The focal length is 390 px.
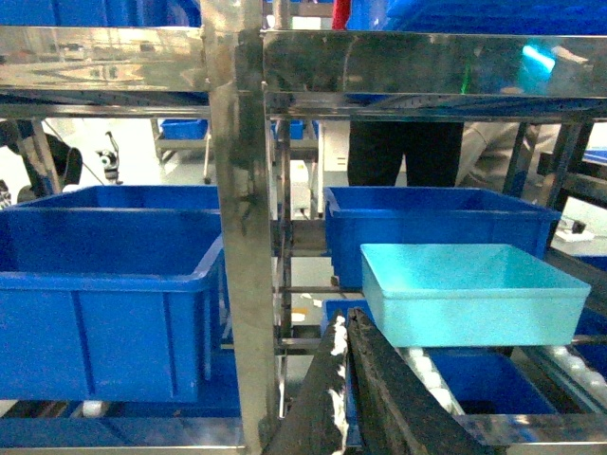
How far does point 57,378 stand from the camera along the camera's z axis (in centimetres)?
45.7

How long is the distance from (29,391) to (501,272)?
2.683 ft

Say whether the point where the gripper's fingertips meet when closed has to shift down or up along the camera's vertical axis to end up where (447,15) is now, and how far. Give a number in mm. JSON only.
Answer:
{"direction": "up", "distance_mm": 179}

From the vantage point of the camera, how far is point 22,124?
976 mm

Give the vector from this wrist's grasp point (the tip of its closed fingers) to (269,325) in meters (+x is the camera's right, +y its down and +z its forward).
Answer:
(-0.045, 0.057, 0.242)

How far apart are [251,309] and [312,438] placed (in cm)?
27.8

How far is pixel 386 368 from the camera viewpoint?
0.250ft

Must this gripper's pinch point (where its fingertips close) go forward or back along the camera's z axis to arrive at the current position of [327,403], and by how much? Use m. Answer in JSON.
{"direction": "back", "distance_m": 0.033}

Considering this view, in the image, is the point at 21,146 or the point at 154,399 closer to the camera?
the point at 154,399

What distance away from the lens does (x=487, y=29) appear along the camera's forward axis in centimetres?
29.0

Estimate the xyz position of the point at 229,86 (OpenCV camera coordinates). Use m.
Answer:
(-0.052, -0.096, 0.249)

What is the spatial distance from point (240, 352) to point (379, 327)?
33.5 cm

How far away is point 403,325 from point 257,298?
0.334m

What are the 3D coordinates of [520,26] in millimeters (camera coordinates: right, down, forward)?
(155, -155, 285)

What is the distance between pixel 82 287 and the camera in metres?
0.414

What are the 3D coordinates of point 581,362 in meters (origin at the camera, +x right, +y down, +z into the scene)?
(0.408, 0.192, 0.578)

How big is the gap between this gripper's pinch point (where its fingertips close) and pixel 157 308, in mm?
379

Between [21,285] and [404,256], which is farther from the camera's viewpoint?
[404,256]

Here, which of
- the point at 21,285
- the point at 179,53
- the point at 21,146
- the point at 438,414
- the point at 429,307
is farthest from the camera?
the point at 21,146

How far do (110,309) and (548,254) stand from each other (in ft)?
3.092

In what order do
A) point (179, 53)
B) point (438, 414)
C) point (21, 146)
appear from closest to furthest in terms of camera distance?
point (438, 414)
point (179, 53)
point (21, 146)

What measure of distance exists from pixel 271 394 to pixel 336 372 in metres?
0.340

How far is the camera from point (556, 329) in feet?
1.975

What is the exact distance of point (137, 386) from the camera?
1.518 feet

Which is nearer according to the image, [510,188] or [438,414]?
[438,414]

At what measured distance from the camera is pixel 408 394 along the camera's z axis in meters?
0.070

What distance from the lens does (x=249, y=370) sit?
1.209 ft
